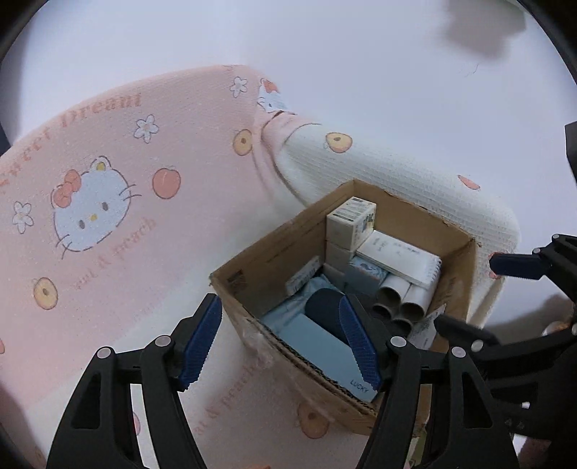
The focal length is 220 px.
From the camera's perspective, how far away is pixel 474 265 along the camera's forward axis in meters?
0.215

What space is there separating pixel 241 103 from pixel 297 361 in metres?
0.541

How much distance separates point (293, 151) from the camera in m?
0.452

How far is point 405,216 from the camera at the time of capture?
320mm

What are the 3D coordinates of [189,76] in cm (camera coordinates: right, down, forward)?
(-21.6, -36.7, 35.9)

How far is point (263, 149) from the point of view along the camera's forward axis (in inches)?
19.43

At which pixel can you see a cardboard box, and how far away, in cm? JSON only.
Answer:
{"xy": [260, 263], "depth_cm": 28.6}

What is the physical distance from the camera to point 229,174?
48.9 centimetres

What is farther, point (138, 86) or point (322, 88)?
point (322, 88)

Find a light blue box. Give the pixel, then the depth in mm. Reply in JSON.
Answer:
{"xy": [325, 346], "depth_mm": 283}

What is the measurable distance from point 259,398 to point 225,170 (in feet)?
1.528

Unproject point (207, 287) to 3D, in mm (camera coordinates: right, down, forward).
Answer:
(-160, 98, 428)

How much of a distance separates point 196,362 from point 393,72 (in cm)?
54.4

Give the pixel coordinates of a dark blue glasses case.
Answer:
(325, 314)

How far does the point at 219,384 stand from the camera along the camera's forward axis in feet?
0.969

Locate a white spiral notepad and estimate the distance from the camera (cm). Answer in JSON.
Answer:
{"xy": [404, 260], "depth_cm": 32.0}

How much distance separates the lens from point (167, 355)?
0.063 meters

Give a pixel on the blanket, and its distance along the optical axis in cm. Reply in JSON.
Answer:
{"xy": [108, 202], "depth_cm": 31.3}

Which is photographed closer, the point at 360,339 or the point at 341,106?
the point at 360,339

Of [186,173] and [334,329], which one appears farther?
[186,173]

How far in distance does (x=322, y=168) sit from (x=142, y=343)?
504 mm

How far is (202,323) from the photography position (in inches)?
3.33
